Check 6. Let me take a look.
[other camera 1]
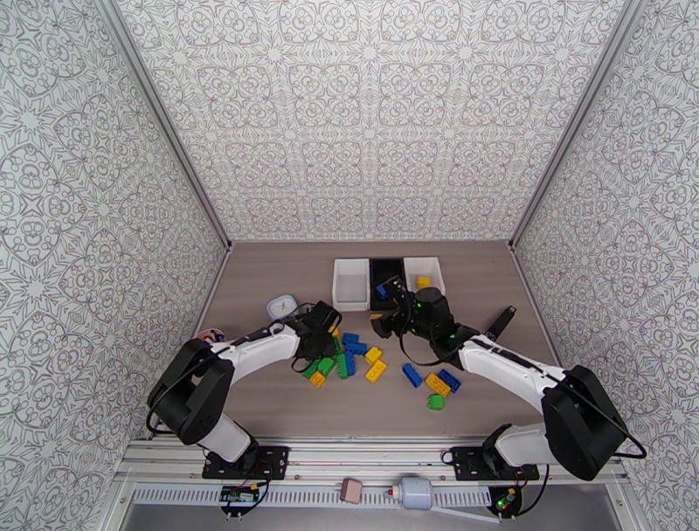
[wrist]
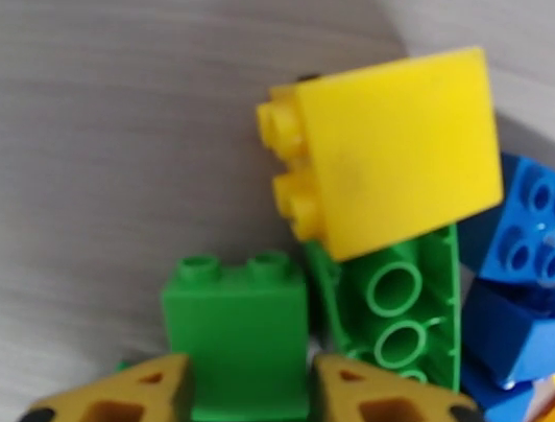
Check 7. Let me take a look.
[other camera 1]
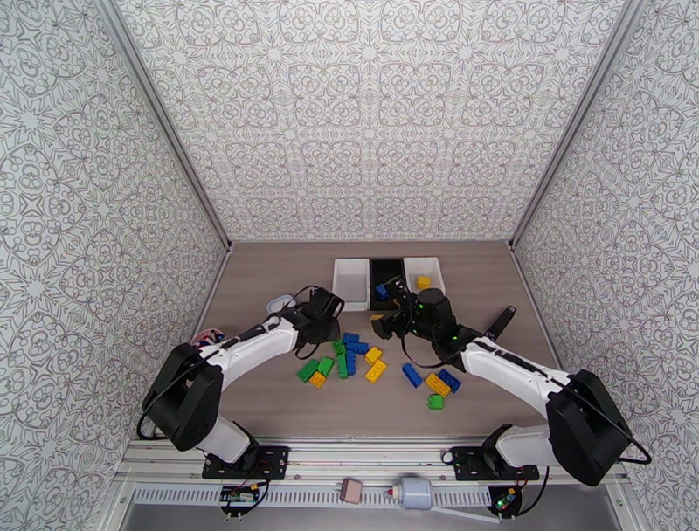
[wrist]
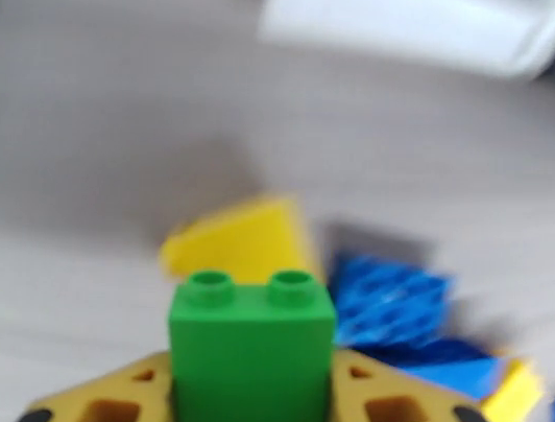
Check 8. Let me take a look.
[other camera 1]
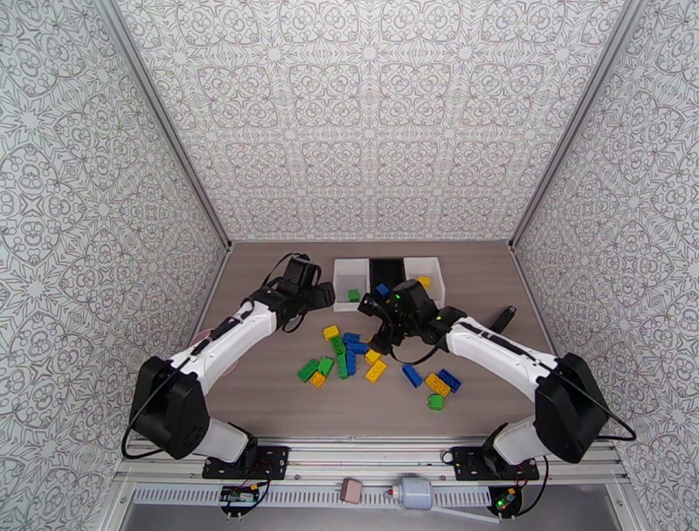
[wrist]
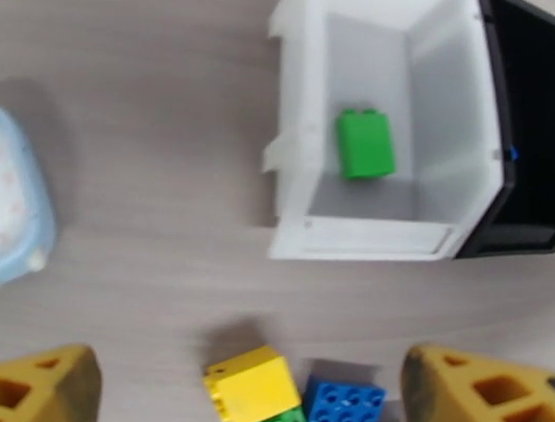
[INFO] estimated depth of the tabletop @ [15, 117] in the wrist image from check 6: 3.5 inches
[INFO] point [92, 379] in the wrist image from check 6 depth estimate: 4.3 inches
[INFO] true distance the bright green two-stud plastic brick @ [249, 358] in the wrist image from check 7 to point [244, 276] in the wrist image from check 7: 2.2 inches
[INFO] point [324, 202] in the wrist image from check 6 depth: 2.9 inches
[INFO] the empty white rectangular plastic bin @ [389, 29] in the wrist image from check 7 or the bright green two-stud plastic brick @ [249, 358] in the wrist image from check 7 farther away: The empty white rectangular plastic bin
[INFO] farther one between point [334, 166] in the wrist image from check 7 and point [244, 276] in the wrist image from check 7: Point [334, 166] in the wrist image from check 7
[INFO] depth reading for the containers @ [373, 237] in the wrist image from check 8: 9.2 inches
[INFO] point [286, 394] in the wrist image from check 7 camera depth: 3.1 inches
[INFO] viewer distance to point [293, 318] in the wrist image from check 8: 10.2 inches
